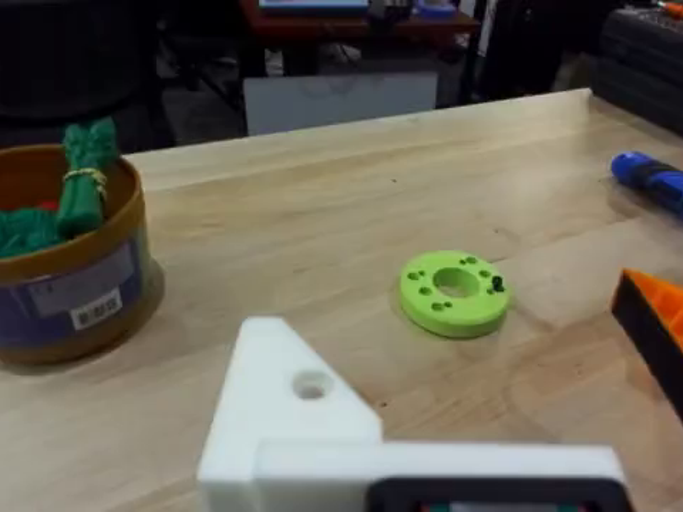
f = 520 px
Looking at this photo, what's the depth of the spot at pixel x=103, y=302?
~348 millimetres
Measure the bucket seen at x=44, y=278 to the spot at pixel x=103, y=302, straight line.
~43 millimetres
Give me the range from the camera to the spot at pixel x=605, y=259.
~474 millimetres
Is the spot at pixel x=308, y=162 nearer the camera than the bucket seen at x=44, y=278, or is it the reverse?
the bucket seen at x=44, y=278
Compared to the spot at pixel x=10, y=251, how much farther from the lens is the spot at pixel x=123, y=313?
~52 millimetres
Looking at this photo, is the spot at pixel x=40, y=196 or the spot at pixel x=91, y=50 farther from where the picture was taken?
the spot at pixel x=91, y=50
In the actual world, the spot at pixel x=91, y=50 is how far from the spot at pixel x=123, y=313?
~1144 millimetres
